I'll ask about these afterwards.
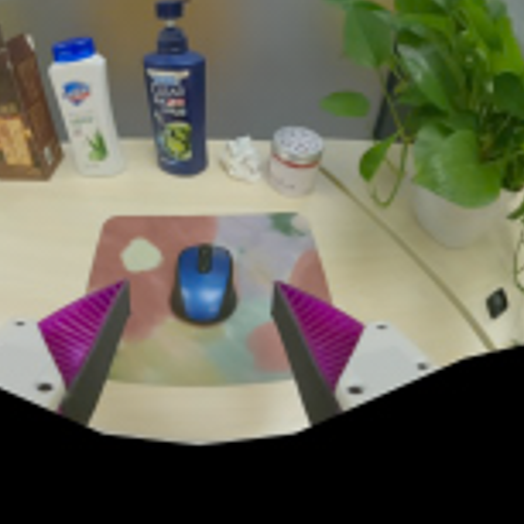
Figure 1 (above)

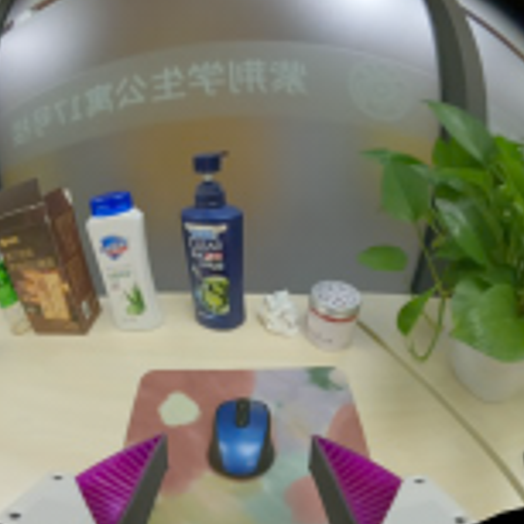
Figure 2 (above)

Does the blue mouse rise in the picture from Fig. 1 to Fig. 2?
no
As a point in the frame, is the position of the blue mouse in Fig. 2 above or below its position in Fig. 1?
below
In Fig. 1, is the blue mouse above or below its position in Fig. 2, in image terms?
above
